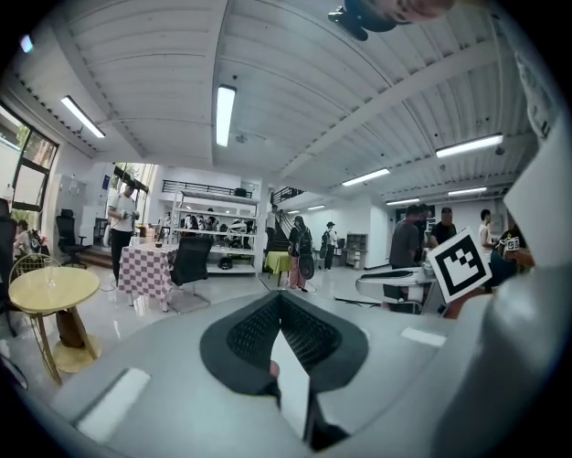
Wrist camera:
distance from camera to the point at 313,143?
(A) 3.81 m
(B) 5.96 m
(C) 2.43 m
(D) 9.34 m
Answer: C
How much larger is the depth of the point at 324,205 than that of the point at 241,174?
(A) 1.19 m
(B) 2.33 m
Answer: B
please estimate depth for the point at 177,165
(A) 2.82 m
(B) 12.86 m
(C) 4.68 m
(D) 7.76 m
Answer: A
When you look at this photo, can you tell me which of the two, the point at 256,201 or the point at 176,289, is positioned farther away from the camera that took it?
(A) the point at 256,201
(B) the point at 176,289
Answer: A
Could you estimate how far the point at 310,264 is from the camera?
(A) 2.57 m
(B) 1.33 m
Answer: A
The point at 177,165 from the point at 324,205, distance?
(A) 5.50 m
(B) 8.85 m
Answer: A
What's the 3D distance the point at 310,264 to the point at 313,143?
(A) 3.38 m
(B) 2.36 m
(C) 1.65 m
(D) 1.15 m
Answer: B
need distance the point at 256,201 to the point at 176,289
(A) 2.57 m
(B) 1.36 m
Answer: A
